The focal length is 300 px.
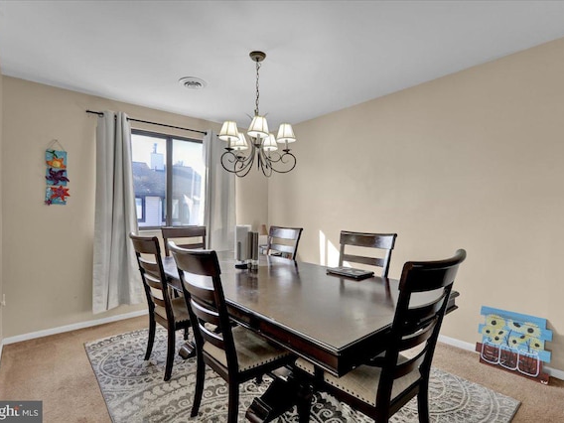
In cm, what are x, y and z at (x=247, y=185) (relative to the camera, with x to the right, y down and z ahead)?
(-52, -40, 459)

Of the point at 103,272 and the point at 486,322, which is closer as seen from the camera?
the point at 486,322

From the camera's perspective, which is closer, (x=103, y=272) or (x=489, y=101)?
(x=489, y=101)

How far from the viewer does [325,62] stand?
8.23 ft

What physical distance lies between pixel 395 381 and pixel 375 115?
2786 mm

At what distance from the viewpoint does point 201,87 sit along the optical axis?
3.04m

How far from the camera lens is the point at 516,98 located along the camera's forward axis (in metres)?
2.32

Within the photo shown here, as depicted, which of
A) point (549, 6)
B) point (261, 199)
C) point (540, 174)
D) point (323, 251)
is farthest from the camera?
point (261, 199)

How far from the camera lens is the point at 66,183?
3.11m

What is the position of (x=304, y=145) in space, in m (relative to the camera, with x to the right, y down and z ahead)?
(0.32, -0.94, 4.26)

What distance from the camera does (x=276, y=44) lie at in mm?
2244

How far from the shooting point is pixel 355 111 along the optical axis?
3545mm

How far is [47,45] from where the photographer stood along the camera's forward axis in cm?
232

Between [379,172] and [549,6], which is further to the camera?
[379,172]

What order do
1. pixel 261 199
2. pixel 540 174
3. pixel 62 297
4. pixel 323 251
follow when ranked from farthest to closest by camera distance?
pixel 261 199 > pixel 323 251 > pixel 62 297 > pixel 540 174

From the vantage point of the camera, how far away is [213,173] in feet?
13.3

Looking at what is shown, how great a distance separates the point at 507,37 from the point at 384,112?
1.26 metres

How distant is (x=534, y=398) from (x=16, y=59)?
15.1 ft

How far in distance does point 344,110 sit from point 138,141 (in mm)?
2531

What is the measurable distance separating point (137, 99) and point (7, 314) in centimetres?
244

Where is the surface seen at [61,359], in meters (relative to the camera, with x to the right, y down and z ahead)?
(-1.80, 1.21, 2.50)

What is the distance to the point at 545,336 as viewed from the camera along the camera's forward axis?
2.14 meters

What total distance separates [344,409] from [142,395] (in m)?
1.29
